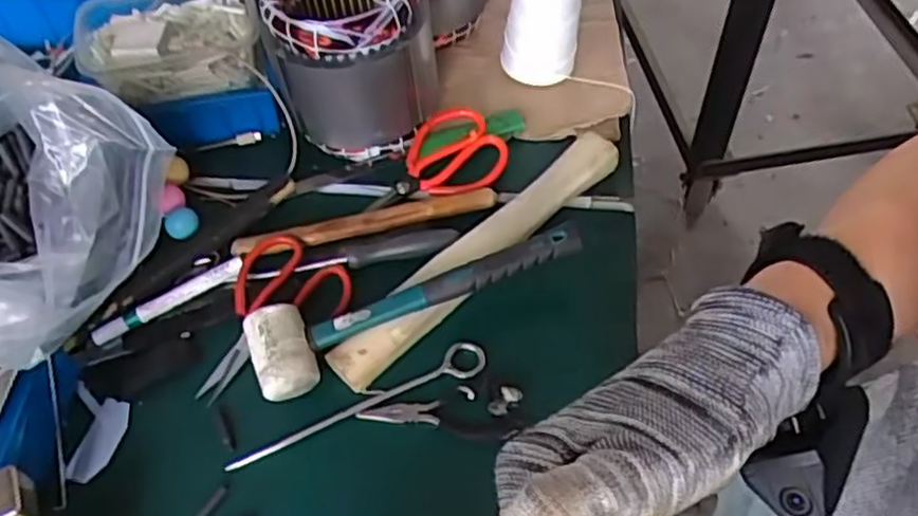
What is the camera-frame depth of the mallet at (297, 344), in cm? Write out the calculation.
Opposite edges: (245, 340), (582, 245)
True size across the line of sight ≈ 29.5 cm
Size in the image = √((582 − 245)² + (340 − 245)²) = 350 px
Focal length ≈ 740 px
Depth = focal length × true size / size in the image = 740 × 29.5 / 350 = 62.4 cm
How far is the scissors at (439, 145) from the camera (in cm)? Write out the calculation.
Opposite edges: (367, 210), (521, 114)
True size across the line of sight ≈ 18.0 cm
Size in the image = √((521 − 367)² + (210 − 114)²) = 181 px
Depth = focal length × true size / size in the image = 740 × 18.0 / 181 = 73.6 cm
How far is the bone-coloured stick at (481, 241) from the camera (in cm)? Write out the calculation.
Opposite edges: (338, 378), (606, 140)
True size across the line of sight ≈ 32.2 cm
Size in the image = √((606 − 338)² + (378 − 140)²) = 358 px
Depth = focal length × true size / size in the image = 740 × 32.2 / 358 = 66.6 cm
